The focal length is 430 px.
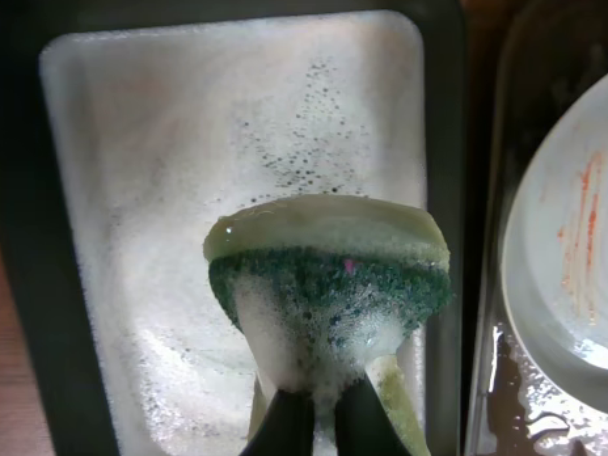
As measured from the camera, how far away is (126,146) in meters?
0.206

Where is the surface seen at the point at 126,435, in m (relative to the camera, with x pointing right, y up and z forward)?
(-0.100, -0.118, 0.246)

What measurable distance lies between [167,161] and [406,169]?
0.373ft

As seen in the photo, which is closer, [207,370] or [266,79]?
[266,79]

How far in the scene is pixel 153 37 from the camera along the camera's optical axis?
7.58 inches

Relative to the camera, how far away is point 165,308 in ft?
0.740

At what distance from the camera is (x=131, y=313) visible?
0.746 ft

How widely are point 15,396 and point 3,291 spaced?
0.064m

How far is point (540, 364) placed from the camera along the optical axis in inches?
8.48

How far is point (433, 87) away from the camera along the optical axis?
18.4 centimetres

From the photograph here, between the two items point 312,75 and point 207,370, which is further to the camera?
point 207,370

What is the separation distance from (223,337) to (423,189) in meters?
0.128

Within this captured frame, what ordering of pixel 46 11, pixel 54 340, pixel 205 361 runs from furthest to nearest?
pixel 205 361, pixel 54 340, pixel 46 11

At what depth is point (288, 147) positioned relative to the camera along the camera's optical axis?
20.0 centimetres

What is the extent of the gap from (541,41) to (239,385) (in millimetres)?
225

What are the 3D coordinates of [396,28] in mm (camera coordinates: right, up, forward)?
(40, 87, 183)

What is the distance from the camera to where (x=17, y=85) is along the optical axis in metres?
0.190

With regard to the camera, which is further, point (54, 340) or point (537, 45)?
point (54, 340)

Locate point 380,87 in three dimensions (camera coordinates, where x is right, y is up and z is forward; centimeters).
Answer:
(3.5, 6.4, 19.0)

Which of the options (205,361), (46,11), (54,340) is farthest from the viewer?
(205,361)

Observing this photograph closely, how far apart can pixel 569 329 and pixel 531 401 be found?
0.046m

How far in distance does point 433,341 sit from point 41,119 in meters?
0.215

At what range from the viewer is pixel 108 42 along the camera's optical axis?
0.639ft
